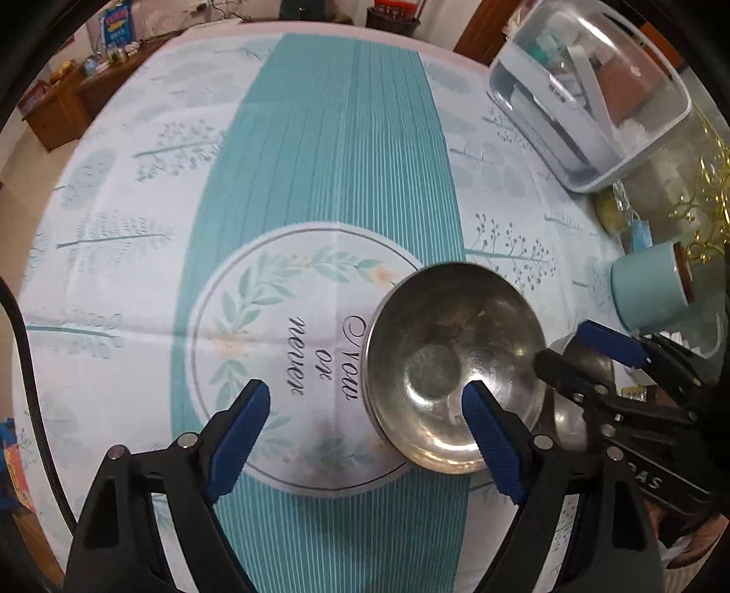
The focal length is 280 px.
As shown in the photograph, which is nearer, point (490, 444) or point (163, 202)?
point (490, 444)

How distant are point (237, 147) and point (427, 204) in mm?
182

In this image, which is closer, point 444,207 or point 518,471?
point 518,471

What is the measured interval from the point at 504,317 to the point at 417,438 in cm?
8.7

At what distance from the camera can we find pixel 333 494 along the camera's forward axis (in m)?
0.163

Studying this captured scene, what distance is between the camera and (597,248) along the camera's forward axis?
0.975 feet

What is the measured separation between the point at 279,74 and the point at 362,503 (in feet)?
1.449

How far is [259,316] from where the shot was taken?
0.180m

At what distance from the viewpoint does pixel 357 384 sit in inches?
7.28

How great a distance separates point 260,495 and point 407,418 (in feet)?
0.380

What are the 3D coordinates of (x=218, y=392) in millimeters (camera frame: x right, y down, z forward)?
(-96, 55, 163)

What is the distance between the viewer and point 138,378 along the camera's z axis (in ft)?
0.488

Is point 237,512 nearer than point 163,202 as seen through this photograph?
Yes

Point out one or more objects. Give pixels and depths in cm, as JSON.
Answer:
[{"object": "larger round steel bowl", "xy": [452, 361], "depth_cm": 16.6}]

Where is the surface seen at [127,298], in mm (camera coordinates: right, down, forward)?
(-180, -9, 158)

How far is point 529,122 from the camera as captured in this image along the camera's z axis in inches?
11.43

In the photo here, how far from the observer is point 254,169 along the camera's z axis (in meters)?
0.204

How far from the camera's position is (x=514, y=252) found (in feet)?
0.805
